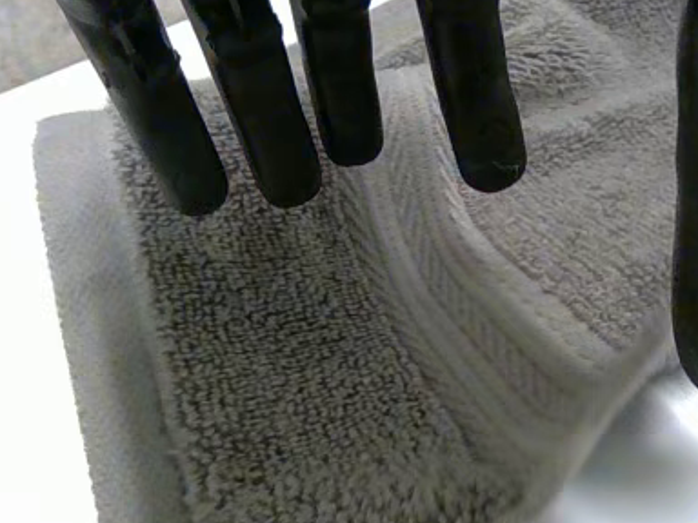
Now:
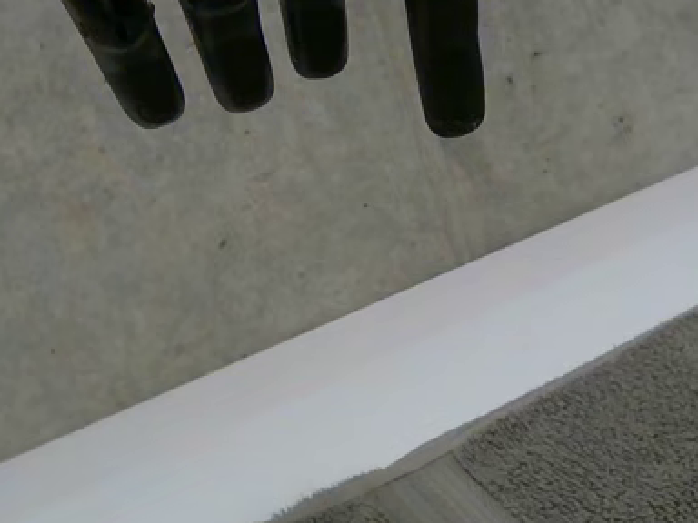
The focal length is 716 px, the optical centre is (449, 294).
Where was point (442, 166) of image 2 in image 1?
out of view
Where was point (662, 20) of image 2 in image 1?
out of view
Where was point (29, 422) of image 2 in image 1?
out of view
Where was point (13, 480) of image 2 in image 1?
out of view
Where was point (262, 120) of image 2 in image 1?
out of view
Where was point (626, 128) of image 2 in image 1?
out of view
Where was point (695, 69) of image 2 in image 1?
out of view
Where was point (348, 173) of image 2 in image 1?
out of view
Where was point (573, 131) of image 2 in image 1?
out of view
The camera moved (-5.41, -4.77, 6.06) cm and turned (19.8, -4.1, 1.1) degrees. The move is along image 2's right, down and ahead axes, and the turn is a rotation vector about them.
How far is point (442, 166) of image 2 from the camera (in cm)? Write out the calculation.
Match in image 1: out of view, so can't triangulate
Depth by eye ≈ 67.8 cm
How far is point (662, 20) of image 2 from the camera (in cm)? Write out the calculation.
Match in image 1: out of view, so can't triangulate
Depth by eye ≈ 75.2 cm
